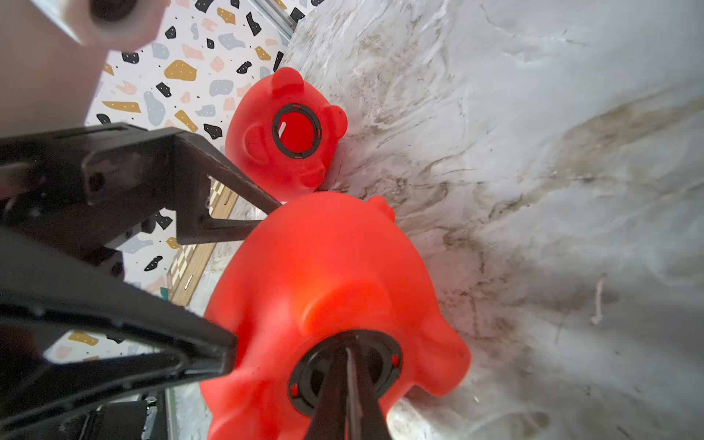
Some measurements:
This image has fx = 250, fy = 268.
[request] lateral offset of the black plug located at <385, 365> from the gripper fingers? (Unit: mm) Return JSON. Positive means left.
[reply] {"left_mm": -14}
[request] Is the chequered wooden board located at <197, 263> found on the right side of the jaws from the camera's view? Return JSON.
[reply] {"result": false}
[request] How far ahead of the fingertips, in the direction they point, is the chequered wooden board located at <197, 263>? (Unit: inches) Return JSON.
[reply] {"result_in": 11.7}
